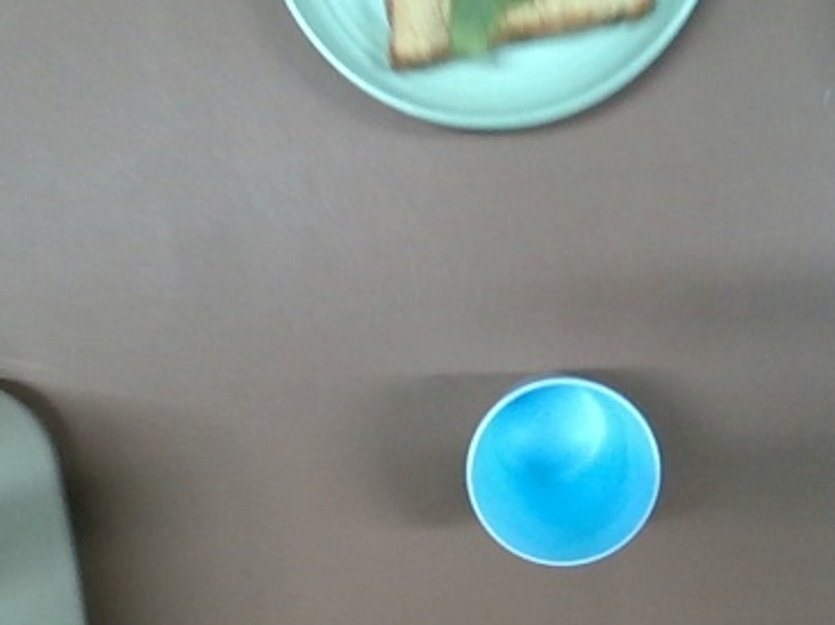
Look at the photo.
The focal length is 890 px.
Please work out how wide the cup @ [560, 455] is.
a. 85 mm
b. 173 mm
a
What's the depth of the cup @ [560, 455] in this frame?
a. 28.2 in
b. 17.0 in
b
